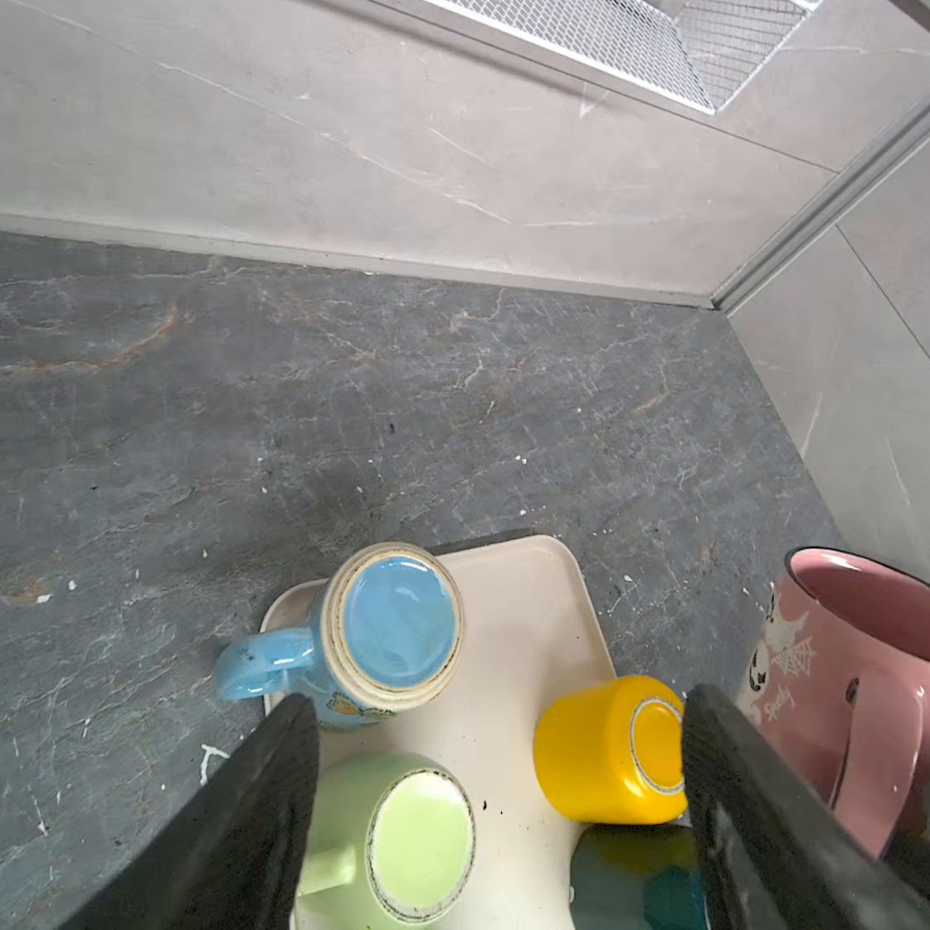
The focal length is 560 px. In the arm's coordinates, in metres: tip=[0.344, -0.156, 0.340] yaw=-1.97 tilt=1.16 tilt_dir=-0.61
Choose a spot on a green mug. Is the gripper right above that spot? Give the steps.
Green mug: at (390, 849)
Where the gripper would land: (264, 824)
Gap right in the picture: about 0.048 m
Gap up in the picture: about -0.012 m
Picture right, in the arm's axes = (cos(yaw), sin(yaw)) = (cos(-1.97), sin(-1.97)) = (-0.389, -0.921)
Picture up, in the arm's axes = (-sin(yaw), cos(yaw)) = (0.921, -0.389)
Move = gap right * picture right + gap up * picture up = 0.048 * (-0.389, -0.921) + (-0.012) * (0.921, -0.389) = (-0.030, -0.040) m
Target = tip + move = (0.344, -0.156) + (-0.030, -0.040) = (0.314, -0.196) m
Length of the move = sqrt((-0.030)^2 + (-0.040)^2) = 0.050 m
Lined up (within 0.02 m)? 0.050 >= 0.02, so no
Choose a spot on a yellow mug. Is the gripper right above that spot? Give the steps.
Yellow mug: at (606, 748)
Where the gripper would land: (264, 824)
Gap right in the picture: about 0.186 m
Gap up in the picture: about 0.034 m
Picture right, in the arm's axes = (cos(yaw), sin(yaw)) = (cos(-1.97), sin(-1.97)) = (-0.389, -0.921)
Picture up, in the arm's axes = (-sin(yaw), cos(yaw)) = (0.921, -0.389)
Move = gap right * picture right + gap up * picture up = 0.186 * (-0.389, -0.921) + 0.034 * (0.921, -0.389) = (-0.041, -0.185) m
Target = tip + move = (0.344, -0.156) + (-0.041, -0.185) = (0.303, -0.341) m
Length of the move = sqrt((-0.041)^2 + (-0.185)^2) = 0.189 m
Lined up (within 0.02 m)? 0.189 >= 0.02, so no
